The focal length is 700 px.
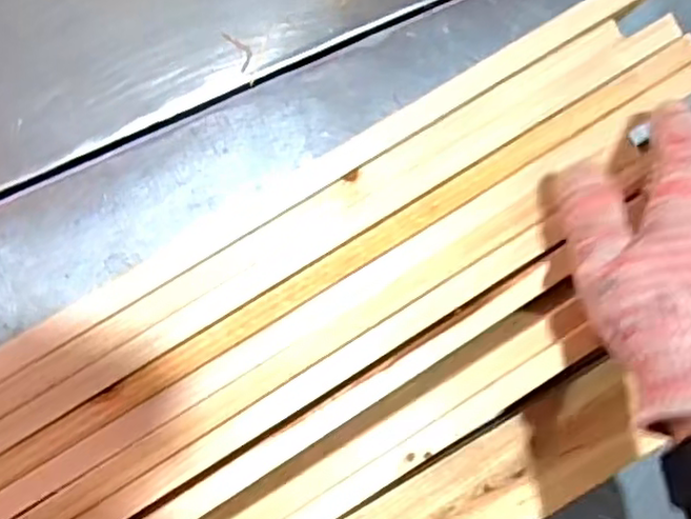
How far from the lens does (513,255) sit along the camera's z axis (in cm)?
39.0

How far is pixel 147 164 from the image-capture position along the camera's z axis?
0.406m

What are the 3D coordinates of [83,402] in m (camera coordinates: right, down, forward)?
(-0.131, 0.071, 0.327)

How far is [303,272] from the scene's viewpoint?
0.361 metres

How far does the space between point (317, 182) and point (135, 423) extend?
0.156m

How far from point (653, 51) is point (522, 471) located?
24.6 cm

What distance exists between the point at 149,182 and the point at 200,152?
0.116ft

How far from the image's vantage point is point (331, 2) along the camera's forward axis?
45.5cm

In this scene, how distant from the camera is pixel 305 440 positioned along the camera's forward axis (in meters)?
0.346

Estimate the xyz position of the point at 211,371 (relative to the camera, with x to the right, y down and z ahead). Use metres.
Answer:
(-0.069, 0.057, 0.344)

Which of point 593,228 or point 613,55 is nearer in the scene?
point 593,228

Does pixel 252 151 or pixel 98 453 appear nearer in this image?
pixel 98 453

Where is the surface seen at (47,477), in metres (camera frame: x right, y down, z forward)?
(-0.147, 0.107, 0.317)

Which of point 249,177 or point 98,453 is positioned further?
point 249,177

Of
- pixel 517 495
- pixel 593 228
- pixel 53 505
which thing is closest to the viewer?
pixel 53 505

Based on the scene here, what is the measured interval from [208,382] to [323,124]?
179mm

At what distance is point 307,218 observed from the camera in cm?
36.8

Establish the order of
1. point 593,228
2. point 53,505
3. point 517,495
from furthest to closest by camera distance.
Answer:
1. point 517,495
2. point 593,228
3. point 53,505

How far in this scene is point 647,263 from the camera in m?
0.339

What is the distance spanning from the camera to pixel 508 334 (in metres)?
0.381

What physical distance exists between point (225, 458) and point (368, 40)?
27.4 cm

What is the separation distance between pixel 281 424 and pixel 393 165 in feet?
0.484

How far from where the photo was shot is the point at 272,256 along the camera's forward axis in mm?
360
